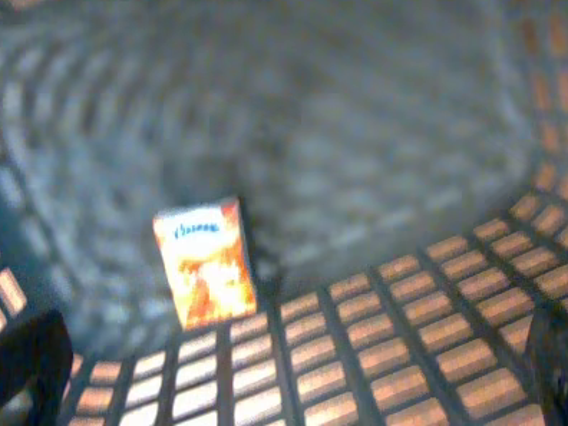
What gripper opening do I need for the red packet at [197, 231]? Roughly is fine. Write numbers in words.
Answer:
fifty millimetres
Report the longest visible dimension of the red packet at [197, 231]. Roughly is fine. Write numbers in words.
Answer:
seventy-seven millimetres
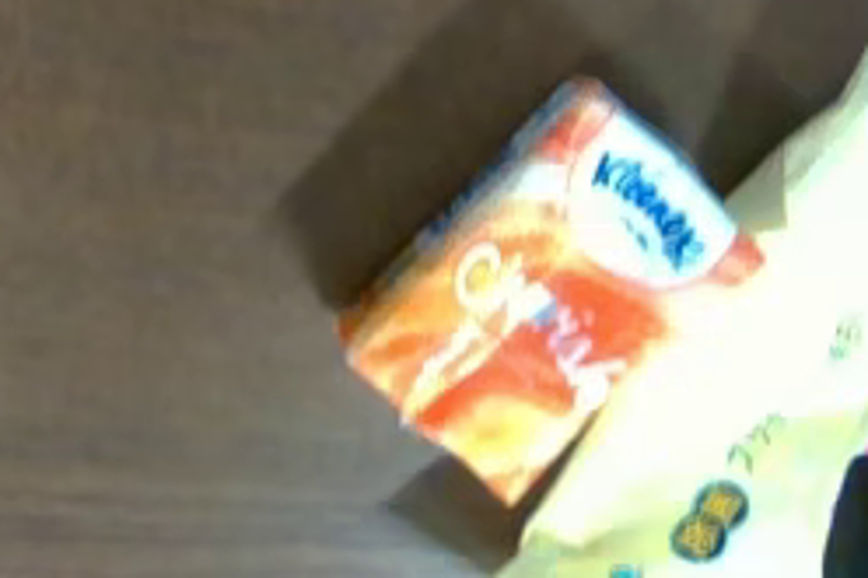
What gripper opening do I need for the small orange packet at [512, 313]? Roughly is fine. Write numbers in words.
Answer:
forty-eight millimetres
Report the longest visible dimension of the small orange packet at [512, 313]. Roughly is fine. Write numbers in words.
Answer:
seventy-six millimetres
